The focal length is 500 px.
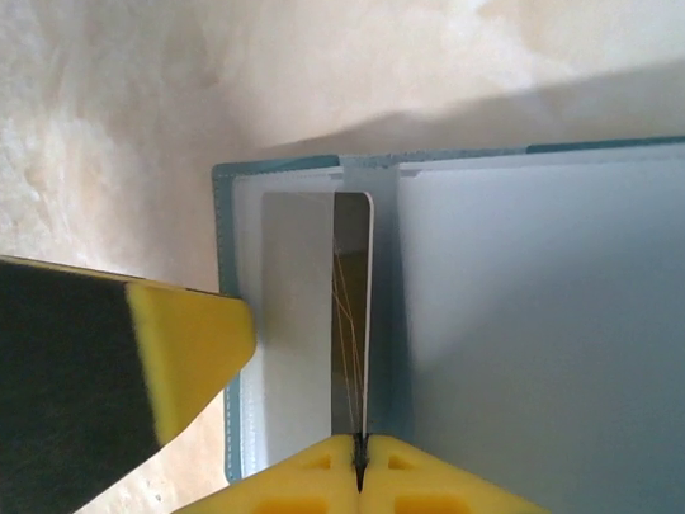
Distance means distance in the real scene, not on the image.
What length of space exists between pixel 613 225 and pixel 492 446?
45 mm

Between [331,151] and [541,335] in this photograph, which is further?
[331,151]

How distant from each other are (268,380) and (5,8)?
0.283 m

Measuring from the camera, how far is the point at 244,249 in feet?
0.486

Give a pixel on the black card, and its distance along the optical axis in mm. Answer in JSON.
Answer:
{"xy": [349, 322], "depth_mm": 106}

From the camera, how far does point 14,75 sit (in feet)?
0.970

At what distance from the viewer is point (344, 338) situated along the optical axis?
10.8cm

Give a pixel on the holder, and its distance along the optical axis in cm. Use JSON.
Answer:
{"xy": [587, 348], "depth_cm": 7.5}

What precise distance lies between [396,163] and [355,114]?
0.018 meters

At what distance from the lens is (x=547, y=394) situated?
8.1 cm

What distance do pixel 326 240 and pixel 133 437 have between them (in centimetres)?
5.9

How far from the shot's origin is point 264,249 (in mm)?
140

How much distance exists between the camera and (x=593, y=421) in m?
0.076

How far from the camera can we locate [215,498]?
0.068 meters

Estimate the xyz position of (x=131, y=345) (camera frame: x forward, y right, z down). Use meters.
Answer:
(0.102, -0.043, 0.018)

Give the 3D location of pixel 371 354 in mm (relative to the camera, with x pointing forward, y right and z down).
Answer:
(104, 6, 20)

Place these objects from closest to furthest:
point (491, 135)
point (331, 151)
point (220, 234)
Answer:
point (491, 135), point (331, 151), point (220, 234)

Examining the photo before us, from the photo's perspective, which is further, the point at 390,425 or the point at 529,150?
the point at 390,425

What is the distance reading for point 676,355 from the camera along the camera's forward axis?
0.066m
